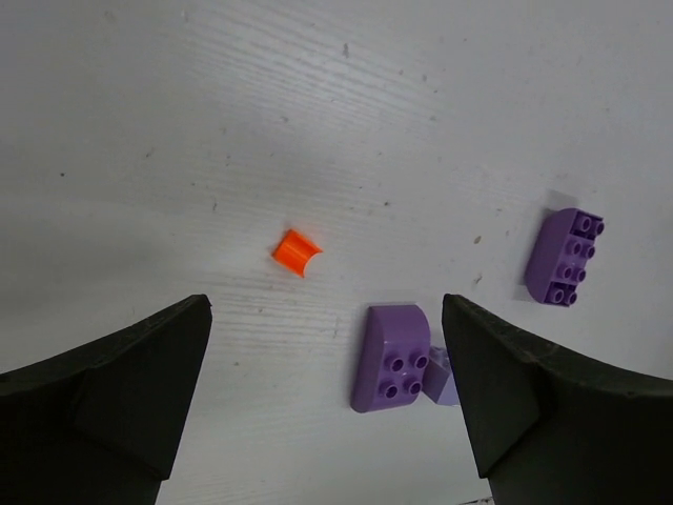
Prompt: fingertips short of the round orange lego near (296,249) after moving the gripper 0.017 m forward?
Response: Yes

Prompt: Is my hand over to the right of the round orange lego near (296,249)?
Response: Yes

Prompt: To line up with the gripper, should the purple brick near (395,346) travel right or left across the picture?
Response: Left

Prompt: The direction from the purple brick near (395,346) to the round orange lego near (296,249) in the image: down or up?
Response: Up

